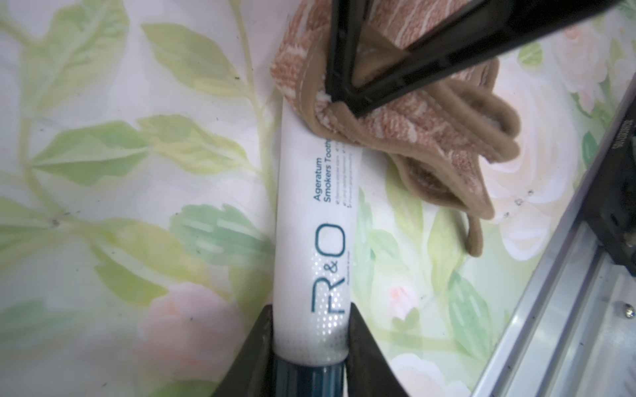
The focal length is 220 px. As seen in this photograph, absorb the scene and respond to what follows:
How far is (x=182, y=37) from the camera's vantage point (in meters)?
0.098

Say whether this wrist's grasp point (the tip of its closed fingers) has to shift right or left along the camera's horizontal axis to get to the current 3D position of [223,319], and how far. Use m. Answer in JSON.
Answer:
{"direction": "left", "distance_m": 0.035}

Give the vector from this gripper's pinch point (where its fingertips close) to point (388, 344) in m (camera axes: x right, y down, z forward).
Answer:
(0.036, 0.017, 0.012)

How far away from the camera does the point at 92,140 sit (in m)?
0.084

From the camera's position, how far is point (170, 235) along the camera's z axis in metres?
0.086

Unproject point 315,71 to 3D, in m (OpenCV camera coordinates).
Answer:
(0.001, -0.047, 0.091)

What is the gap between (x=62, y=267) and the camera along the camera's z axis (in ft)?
0.251

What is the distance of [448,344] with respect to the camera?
0.384 ft

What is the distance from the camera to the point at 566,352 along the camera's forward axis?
0.140 m

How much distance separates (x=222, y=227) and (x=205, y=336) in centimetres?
3.9

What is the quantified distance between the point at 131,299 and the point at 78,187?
4.3 cm

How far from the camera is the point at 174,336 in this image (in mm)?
82

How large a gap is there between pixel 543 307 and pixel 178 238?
0.212m

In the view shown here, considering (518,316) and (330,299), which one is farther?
(518,316)

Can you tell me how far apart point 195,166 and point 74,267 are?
51mm

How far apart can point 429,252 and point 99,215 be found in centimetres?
14.9

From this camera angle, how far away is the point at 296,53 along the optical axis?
0.306 ft

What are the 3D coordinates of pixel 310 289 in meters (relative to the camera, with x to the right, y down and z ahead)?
(-0.001, 0.033, 0.081)

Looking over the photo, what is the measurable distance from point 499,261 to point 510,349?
0.046 meters

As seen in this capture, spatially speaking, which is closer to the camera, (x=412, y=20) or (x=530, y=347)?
(x=412, y=20)

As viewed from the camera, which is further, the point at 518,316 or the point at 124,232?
the point at 518,316

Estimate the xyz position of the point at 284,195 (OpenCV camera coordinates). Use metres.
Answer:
(-0.012, 0.000, 0.095)

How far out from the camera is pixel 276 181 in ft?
0.335

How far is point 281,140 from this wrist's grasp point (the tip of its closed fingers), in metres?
0.076

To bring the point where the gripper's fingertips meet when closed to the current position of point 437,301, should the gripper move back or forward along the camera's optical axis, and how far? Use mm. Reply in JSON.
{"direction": "forward", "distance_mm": 23}
